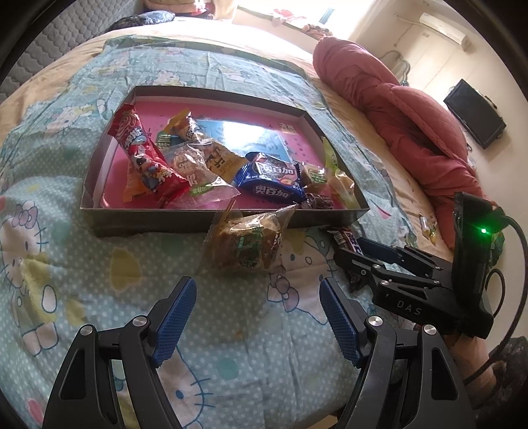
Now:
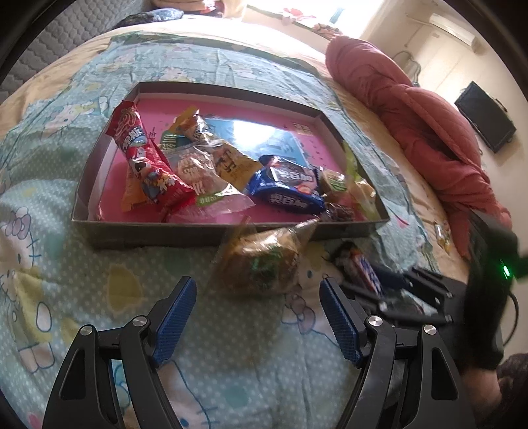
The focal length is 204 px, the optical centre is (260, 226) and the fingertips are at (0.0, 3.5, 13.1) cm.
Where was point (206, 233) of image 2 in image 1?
[199, 220]
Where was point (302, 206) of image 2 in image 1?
[284, 196]
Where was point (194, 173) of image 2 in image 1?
[187, 167]
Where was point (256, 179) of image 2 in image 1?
[243, 172]
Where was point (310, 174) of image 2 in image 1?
[292, 168]
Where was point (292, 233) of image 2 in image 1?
[273, 216]
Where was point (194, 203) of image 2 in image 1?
[188, 193]
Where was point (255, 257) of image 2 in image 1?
[240, 236]
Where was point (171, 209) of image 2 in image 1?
[168, 197]
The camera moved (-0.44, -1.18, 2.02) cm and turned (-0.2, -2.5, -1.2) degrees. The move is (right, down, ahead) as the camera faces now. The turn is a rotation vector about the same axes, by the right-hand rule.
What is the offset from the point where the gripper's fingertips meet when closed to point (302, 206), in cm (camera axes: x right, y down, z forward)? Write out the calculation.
Match in image 1: (284, 196)
Lens distortion: small
With the camera's turn undone = (284, 196) rotated by (0.2, 2.5, 1.2) degrees = (294, 196)
Shift in y = 196 − 206 = -10 px
Pixels from centre = 196 − 226 = -30 px
Depth = (focal length × move down − pixels from centre × move ahead) ÷ shift = (204 × (-1.18) − (-30) × 2.02) ÷ (-10) = (-240.72 − (-60.6)) ÷ (-10) = -180.12 ÷ (-10) = 18.0 cm
Right of the camera = (x − centre x) × depth ÷ focal length = (302 − 260) × 18.0 ÷ 204 = 3.7 cm
Down from the camera = (y − centre y) × depth ÷ focal length = (206 − 226) × 18.0 ÷ 204 = -1.8 cm
Offset = (right, down, depth) − fingertips = (3.7, -1.8, 18.0) − (0.0, 3.5, 13.1) = (3.7, -5.3, 4.9) cm
Between the fingers? no
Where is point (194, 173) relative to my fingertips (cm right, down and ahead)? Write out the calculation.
Match in image 1: (187, 167)
Lens distortion: small
With the camera's turn undone = (187, 167) rotated by (0.2, 2.5, 1.2) degrees = (198, 166)
Shift in y = 166 − 173 = -7 px, too small to triangulate
Estimated depth ≈ 13.4 cm
Right of the camera ≈ -4.6 cm
Down from the camera ≈ -3.7 cm
Offset = (right, down, depth) − fingertips = (-4.6, -3.7, 13.4) − (0.0, 3.5, 13.1) = (-4.6, -7.2, 0.3) cm
Between the fingers? no
